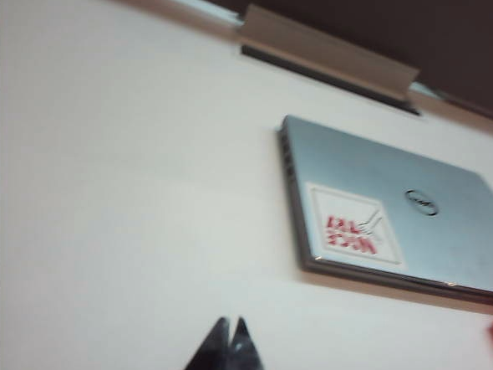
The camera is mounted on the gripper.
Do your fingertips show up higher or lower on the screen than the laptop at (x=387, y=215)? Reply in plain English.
The fingertips are lower in the image.
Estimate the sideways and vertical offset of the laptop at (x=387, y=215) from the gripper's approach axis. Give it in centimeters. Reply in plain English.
The alignment correction needed for the laptop at (x=387, y=215) in the gripper's own frame is 13.1 cm to the right and 14.6 cm down.
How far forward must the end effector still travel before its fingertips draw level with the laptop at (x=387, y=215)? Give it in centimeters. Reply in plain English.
The fingertips would draw level with the laptop at (x=387, y=215) after a forward move of 26.8 cm.
